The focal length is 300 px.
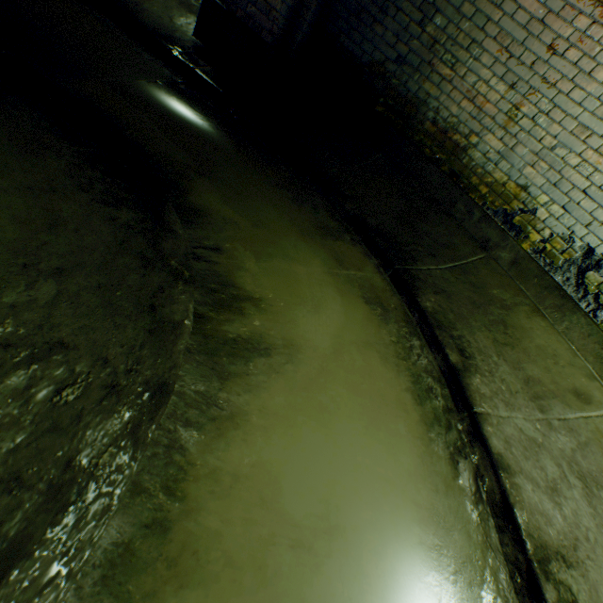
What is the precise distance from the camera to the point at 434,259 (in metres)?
3.01

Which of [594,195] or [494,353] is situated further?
[594,195]

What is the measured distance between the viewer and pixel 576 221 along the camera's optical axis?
9.30 feet

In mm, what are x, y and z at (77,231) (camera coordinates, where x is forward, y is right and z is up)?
(1052, -781, 245)

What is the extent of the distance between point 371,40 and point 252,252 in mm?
3327

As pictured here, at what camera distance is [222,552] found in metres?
0.85

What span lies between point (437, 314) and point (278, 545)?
1950 mm

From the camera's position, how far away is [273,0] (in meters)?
2.98

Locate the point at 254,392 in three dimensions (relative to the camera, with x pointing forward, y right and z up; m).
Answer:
(1.21, -0.19, -0.37)

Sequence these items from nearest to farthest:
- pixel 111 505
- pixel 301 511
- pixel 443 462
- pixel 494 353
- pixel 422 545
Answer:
pixel 111 505, pixel 301 511, pixel 422 545, pixel 443 462, pixel 494 353

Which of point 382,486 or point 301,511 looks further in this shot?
point 382,486

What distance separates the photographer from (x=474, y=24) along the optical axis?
3029mm

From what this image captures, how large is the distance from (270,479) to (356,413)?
55cm

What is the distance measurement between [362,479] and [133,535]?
833mm

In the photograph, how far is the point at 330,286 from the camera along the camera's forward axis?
2.01 meters

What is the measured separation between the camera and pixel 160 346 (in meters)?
0.98

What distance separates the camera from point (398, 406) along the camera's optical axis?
1.64 meters

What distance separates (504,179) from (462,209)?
478 mm

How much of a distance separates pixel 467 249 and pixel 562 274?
848mm

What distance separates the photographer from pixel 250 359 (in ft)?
4.26

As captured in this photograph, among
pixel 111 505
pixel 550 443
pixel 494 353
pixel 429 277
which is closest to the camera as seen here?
pixel 111 505

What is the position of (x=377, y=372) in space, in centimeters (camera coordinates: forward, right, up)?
(172, 43, -41)

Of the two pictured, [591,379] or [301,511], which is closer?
[301,511]
